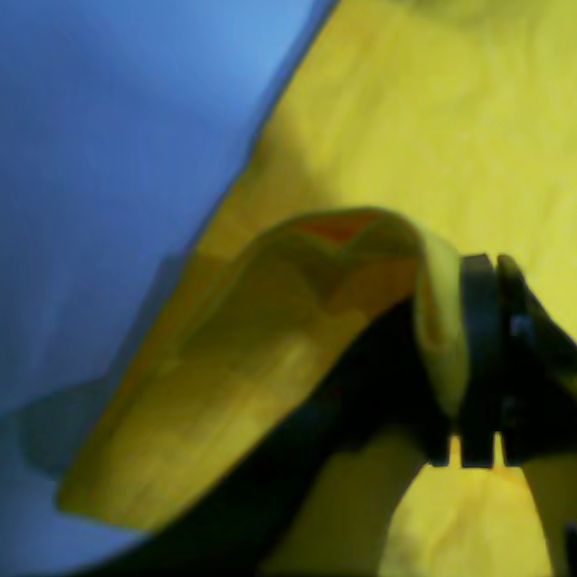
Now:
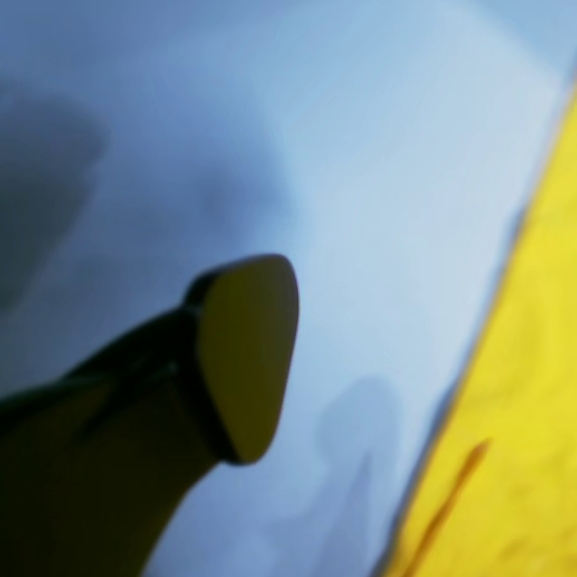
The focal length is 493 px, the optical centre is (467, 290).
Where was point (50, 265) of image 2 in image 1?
out of view
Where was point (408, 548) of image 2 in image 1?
out of view
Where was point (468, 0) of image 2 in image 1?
out of view
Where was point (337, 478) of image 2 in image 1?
out of view
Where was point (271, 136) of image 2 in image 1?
out of view
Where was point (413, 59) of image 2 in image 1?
out of view
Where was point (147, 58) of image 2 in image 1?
out of view
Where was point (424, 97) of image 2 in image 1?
out of view
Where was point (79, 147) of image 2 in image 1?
out of view
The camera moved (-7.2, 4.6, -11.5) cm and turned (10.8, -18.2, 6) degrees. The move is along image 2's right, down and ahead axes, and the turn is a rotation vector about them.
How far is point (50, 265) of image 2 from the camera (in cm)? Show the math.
Match in image 1: out of view, so can't triangulate
Depth by eye ≈ 23.3 cm
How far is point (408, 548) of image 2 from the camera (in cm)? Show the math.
Match in image 1: out of view, so can't triangulate
Depth by eye ≈ 21.5 cm
